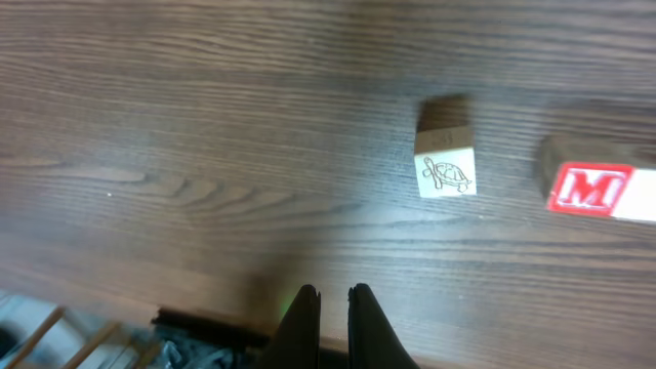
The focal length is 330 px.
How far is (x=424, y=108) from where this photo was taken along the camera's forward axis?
0.19 m

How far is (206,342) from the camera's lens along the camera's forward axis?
382 mm

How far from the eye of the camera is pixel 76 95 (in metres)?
0.26

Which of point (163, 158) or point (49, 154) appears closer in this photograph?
point (163, 158)

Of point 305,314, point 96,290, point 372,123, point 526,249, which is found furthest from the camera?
point 96,290

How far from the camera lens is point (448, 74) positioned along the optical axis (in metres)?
0.18

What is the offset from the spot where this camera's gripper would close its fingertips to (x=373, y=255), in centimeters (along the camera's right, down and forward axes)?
(3.7, 2.3, 17.3)

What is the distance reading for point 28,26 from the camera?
0.23 metres

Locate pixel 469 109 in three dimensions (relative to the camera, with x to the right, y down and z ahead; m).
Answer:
(0.080, -0.043, 0.188)

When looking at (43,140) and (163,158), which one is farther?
(43,140)

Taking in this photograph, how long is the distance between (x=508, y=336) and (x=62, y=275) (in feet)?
1.70

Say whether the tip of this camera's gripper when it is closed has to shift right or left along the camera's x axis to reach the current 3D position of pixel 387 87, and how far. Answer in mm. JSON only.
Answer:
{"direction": "right", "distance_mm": 35}

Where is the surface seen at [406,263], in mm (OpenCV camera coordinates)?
(61, 62, 264)

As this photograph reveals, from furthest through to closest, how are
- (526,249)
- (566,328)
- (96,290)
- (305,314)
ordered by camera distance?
(96,290) > (566,328) > (526,249) > (305,314)

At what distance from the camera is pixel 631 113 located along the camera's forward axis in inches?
6.65

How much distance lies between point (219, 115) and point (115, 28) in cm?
8.5

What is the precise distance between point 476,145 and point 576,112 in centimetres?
5.2

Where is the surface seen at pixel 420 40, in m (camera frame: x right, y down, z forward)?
(0.048, -0.077, 0.175)

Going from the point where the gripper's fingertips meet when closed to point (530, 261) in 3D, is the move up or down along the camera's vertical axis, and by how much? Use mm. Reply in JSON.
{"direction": "down", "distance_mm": 20}

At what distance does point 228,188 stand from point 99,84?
0.12 metres

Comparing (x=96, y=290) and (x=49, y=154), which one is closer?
(x=49, y=154)

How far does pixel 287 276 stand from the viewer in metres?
0.31

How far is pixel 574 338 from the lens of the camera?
10.36 inches

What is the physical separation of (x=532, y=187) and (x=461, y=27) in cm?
10.6

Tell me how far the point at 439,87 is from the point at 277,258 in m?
0.20

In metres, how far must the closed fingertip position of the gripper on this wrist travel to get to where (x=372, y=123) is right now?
0.14

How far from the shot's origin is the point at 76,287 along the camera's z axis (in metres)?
0.43
